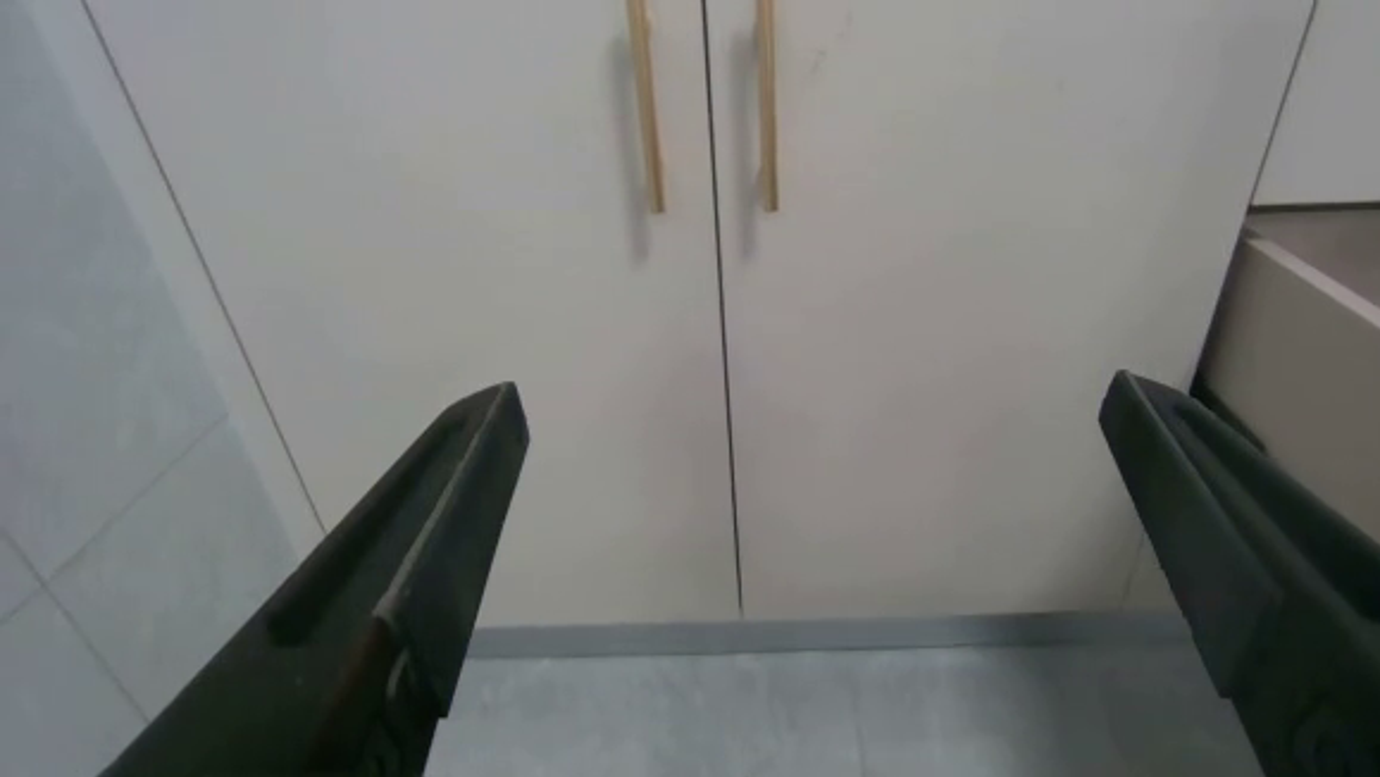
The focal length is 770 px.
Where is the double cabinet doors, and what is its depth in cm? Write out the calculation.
Position in the image: (954, 287)
Edge pixels: (227, 312), (1209, 312)
Apparent span = 1209 − 227 = 982 px
Real span ≈ 78.9 cm
Distance = focal length × real span / apparent span = 770 × 78.9 / 982 = 61.9 cm
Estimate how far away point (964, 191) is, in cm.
56.4
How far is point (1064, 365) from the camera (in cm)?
65.2
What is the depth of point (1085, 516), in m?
0.75
